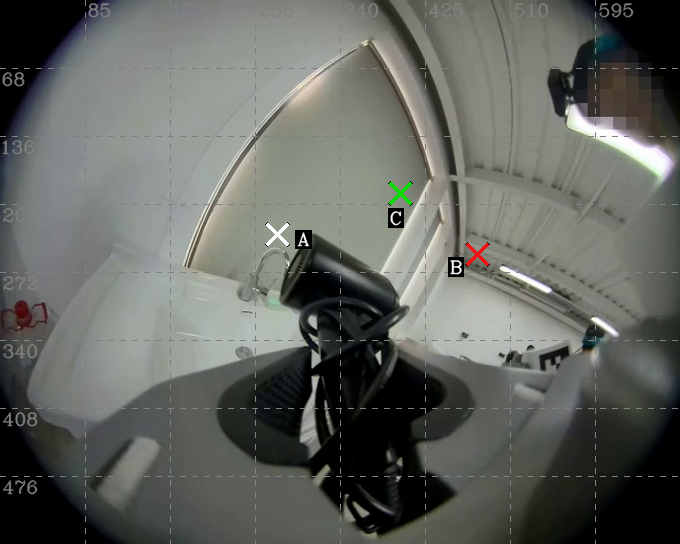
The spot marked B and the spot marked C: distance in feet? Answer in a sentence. Taking depth into account, the spot marked B and the spot marked C are 9.7 feet apart.
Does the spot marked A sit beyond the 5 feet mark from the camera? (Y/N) N
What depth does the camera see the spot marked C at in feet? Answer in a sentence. The estimated depth of the spot marked C from the camera is 4.4 feet.
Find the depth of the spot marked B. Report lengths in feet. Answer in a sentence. Seen from the camera, the spot marked B lies at a depth of 9.6 feet.
